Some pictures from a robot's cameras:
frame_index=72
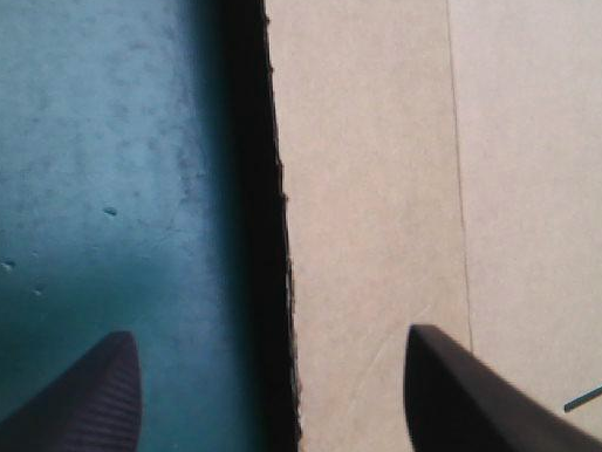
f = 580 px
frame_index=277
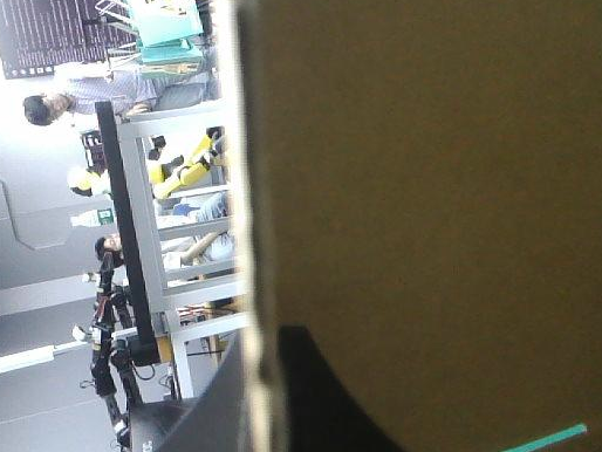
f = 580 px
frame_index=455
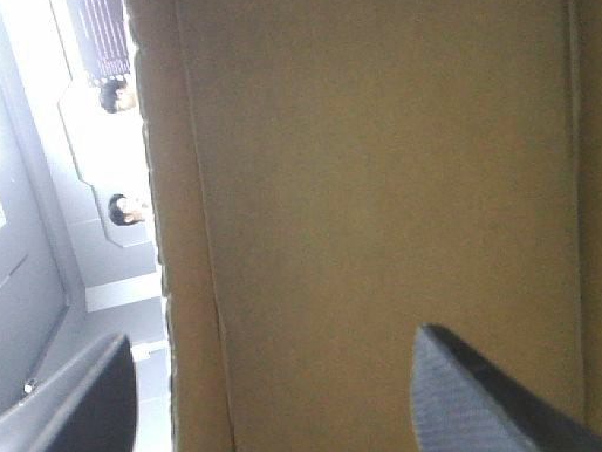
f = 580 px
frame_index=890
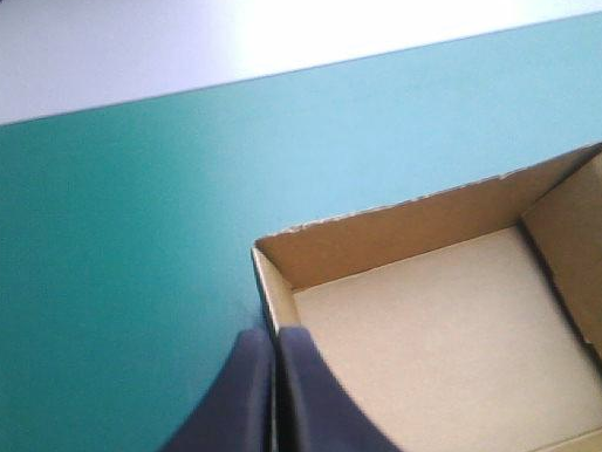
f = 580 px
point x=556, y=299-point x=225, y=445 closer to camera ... Point x=225, y=445
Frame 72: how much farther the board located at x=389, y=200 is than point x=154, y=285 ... 1.3 inches
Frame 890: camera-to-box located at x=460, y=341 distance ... 19.1 inches
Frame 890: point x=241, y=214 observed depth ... 21.6 inches
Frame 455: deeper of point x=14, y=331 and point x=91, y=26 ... Point x=91, y=26
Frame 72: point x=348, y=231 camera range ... 7.7 inches
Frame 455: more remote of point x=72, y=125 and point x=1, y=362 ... Point x=72, y=125
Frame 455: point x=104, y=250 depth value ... 228.6 inches
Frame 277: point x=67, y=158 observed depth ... 209.9 inches
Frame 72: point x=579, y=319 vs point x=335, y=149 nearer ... Point x=335, y=149
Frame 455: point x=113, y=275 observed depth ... 233.7 inches
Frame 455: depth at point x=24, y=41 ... 196.0 inches
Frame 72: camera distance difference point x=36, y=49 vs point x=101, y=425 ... 2.4 inches
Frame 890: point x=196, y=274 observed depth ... 20.6 inches
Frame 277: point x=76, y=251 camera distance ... 221.4 inches
